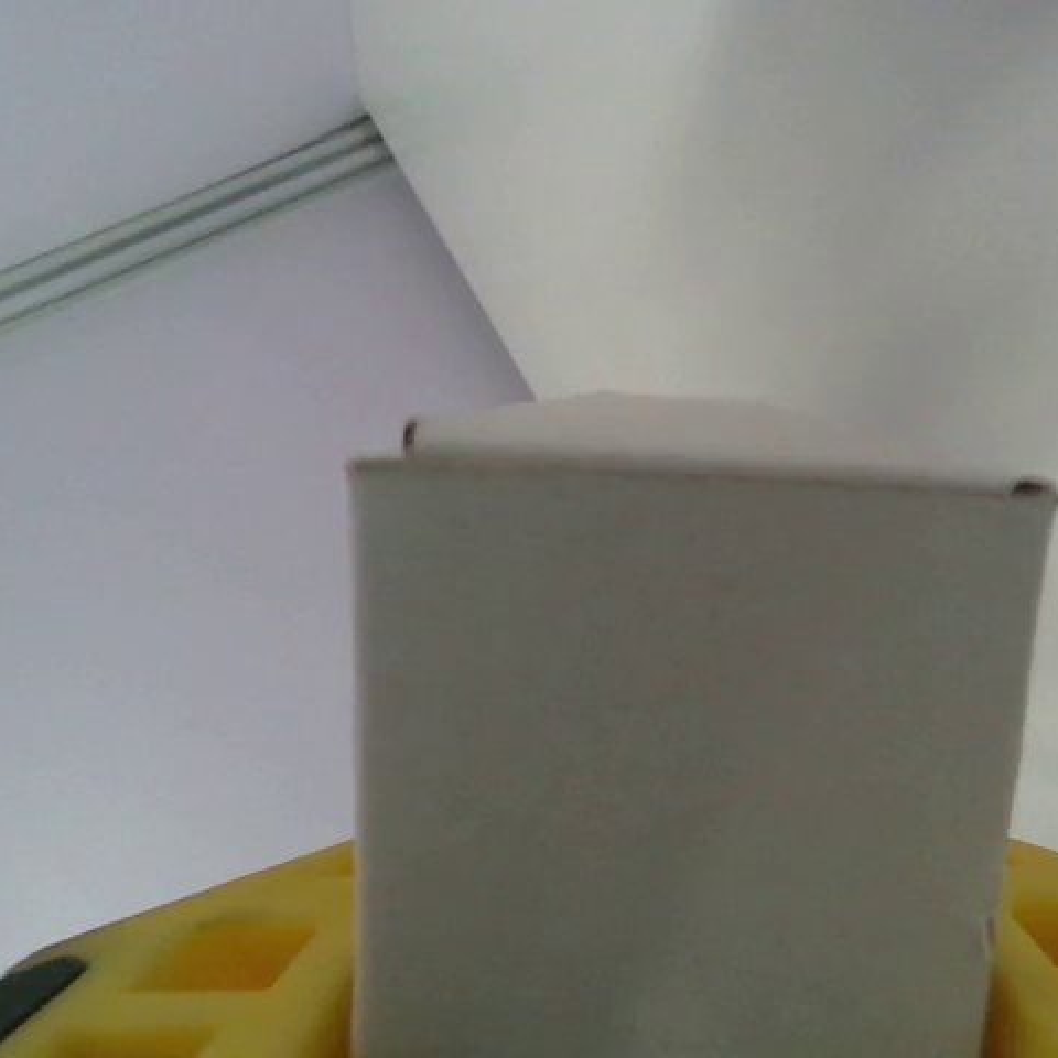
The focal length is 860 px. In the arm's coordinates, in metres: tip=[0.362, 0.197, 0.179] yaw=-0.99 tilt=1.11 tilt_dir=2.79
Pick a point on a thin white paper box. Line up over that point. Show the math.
Thin white paper box: pixel (691, 662)
Going straight down, the gripper lands: right of the picture
Gap right in the picture ≈ -0.001 m
Gap up in the picture ≈ 0.046 m
Picture right, in the arm's axes = (cos(yaw), sin(yaw)) = (cos(-0.99), sin(-0.99)) = (0.549, -0.836)
Picture up, in the arm's axes = (-sin(yaw), cos(yaw)) = (0.836, 0.549)
Move = gap right · picture right + gap up · picture up = -0.001 · (0.549, -0.836) + 0.046 · (0.836, 0.549) = (0.038, 0.026) m
Goal = tip + move = (0.362, 0.197) + (0.038, 0.026) = (0.400, 0.223) m
Distance to move = √(0.038² + 0.026²) = 0.046 m
Lined up before moving (within 0.02 m)? 0.046 ≥ 0.02, so no
